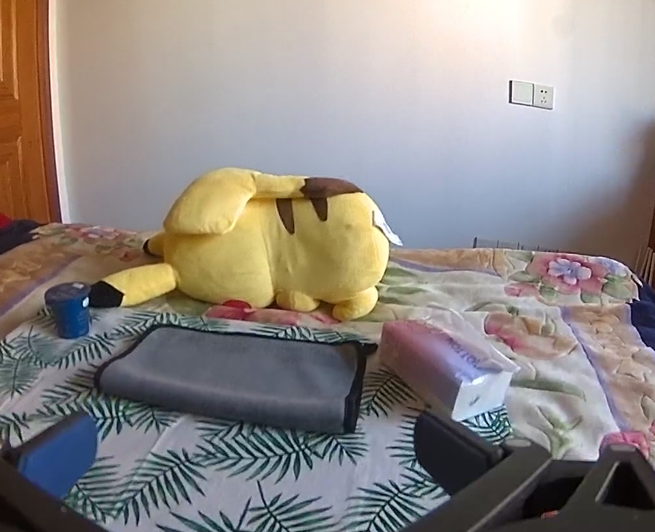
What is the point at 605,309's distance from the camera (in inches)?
32.60

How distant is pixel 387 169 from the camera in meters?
1.73

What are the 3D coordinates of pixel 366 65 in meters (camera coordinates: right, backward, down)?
(0.155, -1.618, -0.715)

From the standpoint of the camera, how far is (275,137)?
1.75 meters

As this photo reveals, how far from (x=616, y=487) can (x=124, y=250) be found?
1058 millimetres

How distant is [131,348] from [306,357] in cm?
22.3

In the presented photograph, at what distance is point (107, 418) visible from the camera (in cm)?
45.1

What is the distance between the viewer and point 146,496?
35.9cm

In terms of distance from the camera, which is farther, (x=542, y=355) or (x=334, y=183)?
(x=334, y=183)

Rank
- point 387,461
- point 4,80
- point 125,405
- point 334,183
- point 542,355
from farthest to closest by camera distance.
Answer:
point 4,80
point 334,183
point 542,355
point 125,405
point 387,461

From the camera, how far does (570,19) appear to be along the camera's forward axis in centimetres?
144.0

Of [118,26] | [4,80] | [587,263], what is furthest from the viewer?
[118,26]

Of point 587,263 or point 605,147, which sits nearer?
point 587,263

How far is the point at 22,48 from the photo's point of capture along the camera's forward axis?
152.1 cm

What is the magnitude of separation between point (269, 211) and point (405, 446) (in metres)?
0.46

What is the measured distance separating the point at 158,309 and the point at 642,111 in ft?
5.90

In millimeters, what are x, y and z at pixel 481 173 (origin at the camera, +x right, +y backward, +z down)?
(566, -1685, -338)

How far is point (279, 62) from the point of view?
165.3 centimetres

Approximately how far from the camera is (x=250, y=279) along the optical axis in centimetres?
76.9

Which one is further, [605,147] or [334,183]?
[605,147]

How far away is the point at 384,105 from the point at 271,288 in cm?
110.8

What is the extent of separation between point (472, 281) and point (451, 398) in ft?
1.59

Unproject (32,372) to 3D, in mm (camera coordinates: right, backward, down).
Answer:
(-368, -512, 131)
